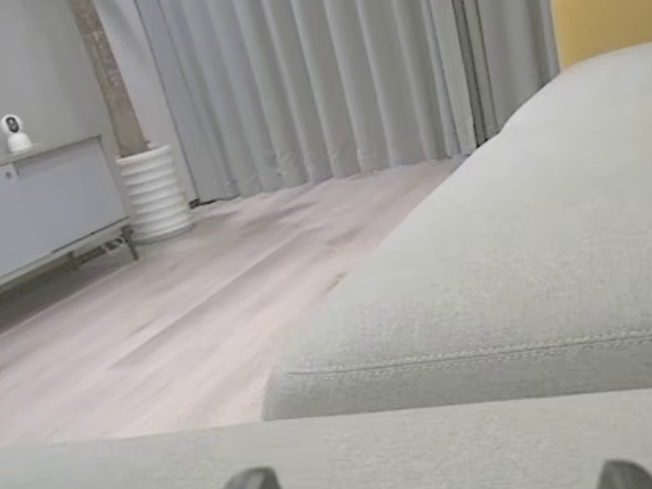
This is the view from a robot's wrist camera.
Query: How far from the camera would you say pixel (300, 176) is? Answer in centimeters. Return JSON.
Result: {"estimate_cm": 422.5}
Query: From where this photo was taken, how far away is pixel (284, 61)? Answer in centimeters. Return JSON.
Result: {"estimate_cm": 409.9}
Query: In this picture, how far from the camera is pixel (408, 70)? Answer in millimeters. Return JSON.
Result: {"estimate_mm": 3874}
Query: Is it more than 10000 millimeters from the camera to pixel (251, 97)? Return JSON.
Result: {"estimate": false}
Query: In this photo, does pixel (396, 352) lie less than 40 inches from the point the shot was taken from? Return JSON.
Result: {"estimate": true}
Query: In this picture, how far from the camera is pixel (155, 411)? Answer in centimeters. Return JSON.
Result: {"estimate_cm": 161.7}
